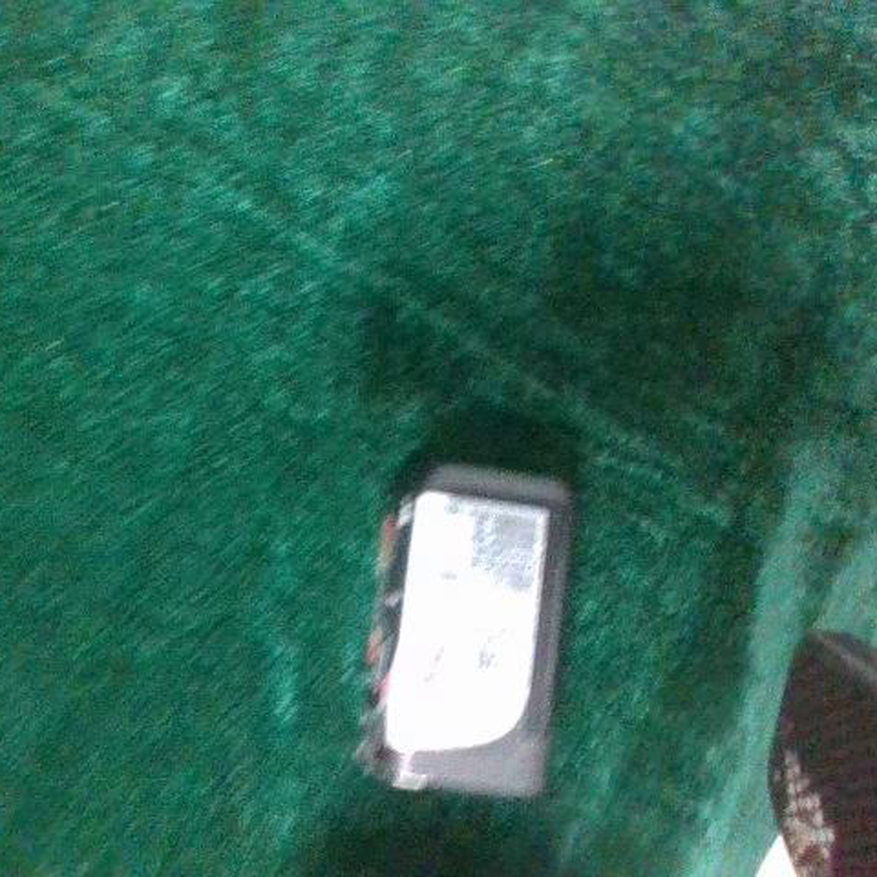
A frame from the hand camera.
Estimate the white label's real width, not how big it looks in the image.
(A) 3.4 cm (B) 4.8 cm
A
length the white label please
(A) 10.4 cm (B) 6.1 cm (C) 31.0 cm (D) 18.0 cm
B
